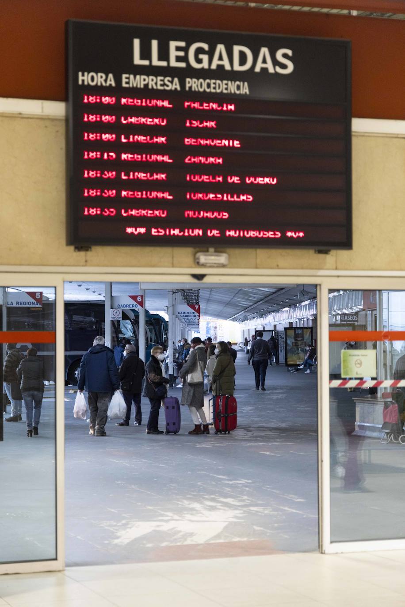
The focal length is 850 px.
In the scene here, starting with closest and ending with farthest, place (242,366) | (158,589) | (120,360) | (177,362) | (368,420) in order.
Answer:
(158,589) < (368,420) < (120,360) < (177,362) < (242,366)

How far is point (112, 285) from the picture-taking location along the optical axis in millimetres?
24219

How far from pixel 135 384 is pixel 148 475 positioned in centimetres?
570

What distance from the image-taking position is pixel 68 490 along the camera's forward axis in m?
10.0

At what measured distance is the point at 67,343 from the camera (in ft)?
101

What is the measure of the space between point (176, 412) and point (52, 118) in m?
9.37

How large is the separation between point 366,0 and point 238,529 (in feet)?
16.0

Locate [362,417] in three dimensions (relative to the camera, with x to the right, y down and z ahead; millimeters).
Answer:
(1709, 1218, 9141)

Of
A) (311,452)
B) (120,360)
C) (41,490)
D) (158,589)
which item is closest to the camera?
(158,589)

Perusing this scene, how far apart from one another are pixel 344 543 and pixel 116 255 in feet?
10.0

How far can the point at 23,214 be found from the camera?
6.55m

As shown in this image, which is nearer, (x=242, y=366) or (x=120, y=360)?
(x=120, y=360)

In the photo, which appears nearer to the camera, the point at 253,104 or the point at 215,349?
the point at 253,104

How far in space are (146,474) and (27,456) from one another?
3524 millimetres

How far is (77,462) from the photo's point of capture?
1206cm

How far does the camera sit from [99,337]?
15.0 m

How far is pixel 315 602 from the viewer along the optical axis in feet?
18.3

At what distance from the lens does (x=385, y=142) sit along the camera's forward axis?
7.37 metres

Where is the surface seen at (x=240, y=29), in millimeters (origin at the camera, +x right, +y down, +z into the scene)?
(308, -2230, 6957)

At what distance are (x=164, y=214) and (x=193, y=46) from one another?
135 cm

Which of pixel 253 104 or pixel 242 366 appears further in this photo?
pixel 242 366

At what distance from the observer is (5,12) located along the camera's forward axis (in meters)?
6.50

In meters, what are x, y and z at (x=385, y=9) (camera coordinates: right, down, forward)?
(1.57, -2.53, 7.32)
